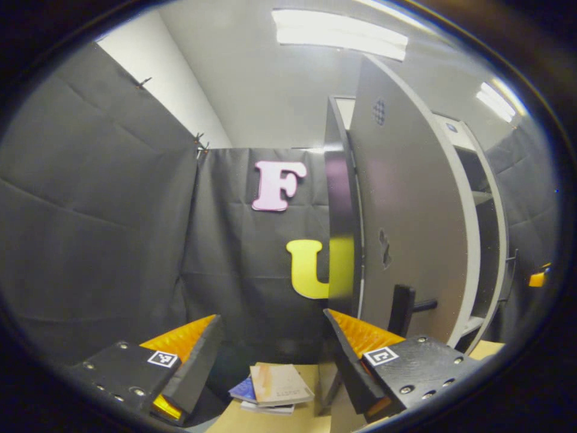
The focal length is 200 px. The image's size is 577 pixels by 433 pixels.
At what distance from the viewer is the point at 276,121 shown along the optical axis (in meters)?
2.00

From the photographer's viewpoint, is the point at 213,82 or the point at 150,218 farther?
the point at 213,82

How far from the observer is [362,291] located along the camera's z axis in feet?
1.09

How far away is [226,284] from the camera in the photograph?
2.655 feet

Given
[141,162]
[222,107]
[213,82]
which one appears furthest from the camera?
[222,107]

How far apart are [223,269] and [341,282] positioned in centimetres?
60.9

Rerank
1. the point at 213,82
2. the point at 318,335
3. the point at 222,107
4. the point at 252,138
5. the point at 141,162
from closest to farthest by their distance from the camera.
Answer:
the point at 141,162 → the point at 318,335 → the point at 213,82 → the point at 222,107 → the point at 252,138

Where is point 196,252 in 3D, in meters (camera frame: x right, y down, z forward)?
(-0.443, 0.199, 0.842)

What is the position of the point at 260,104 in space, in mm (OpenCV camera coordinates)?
(-258, -1360, 1707)

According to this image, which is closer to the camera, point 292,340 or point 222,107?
point 292,340

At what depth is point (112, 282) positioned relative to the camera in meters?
0.39

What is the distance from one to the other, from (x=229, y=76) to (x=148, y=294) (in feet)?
6.55

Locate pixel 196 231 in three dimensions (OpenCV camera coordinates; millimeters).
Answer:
(-457, 84, 881)

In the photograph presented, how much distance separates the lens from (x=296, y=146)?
2483 millimetres

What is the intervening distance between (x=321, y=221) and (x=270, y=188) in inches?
13.01

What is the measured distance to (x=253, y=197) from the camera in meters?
0.99

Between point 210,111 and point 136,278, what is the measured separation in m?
1.92

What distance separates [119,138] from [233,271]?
829 mm

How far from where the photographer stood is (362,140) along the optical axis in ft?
1.16

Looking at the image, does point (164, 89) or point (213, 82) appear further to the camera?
point (213, 82)

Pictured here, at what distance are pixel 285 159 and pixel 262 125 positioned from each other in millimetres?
1310

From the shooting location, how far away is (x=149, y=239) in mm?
618

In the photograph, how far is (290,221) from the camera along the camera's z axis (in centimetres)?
95.7
